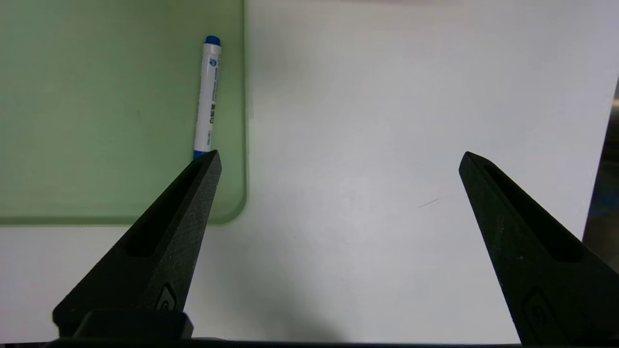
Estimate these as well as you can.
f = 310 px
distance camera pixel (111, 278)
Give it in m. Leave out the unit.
0.066
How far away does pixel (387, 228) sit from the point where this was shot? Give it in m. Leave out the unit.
0.356
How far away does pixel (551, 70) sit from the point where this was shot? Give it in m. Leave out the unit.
0.336
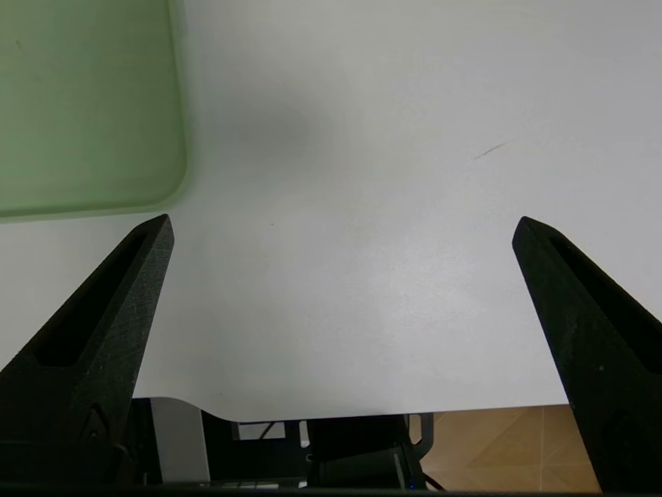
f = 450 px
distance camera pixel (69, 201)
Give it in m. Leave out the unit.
0.300
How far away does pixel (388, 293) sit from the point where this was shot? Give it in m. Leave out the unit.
0.323
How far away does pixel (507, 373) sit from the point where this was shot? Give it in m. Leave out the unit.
0.338
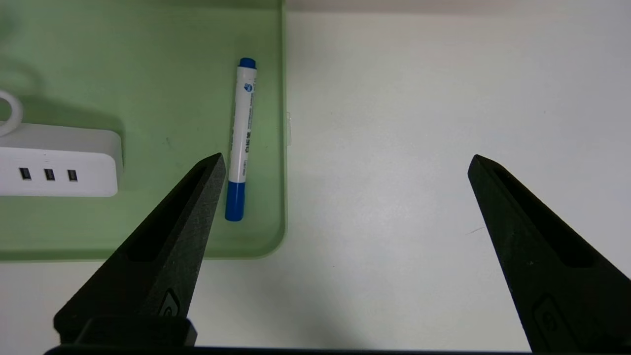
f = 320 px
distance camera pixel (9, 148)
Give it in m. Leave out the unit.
0.252
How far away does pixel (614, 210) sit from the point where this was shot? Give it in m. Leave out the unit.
0.339
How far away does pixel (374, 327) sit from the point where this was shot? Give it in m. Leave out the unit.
0.360
